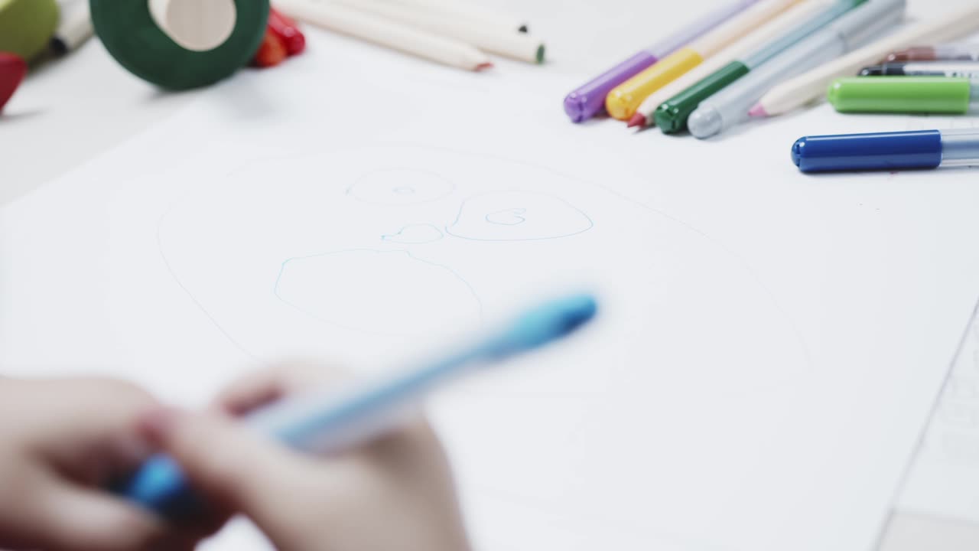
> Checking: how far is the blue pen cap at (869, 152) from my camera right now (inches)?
16 in
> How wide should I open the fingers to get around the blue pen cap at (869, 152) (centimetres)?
1 cm
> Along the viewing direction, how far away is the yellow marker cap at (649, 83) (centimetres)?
46 cm
